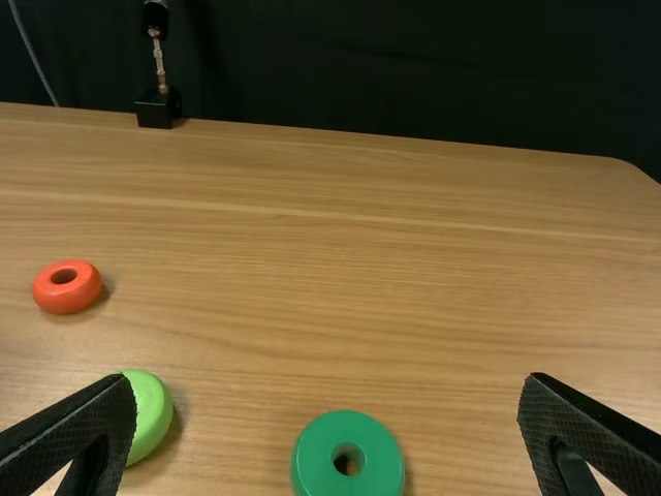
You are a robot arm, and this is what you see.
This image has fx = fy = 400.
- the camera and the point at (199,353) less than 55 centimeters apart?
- Yes.
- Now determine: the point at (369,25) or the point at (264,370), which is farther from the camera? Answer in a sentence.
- Out of the point at (369,25) and the point at (264,370), the one further from the camera is the point at (369,25).
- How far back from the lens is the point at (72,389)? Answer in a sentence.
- The distance from the camera to the point at (72,389) is 23.9 centimeters.
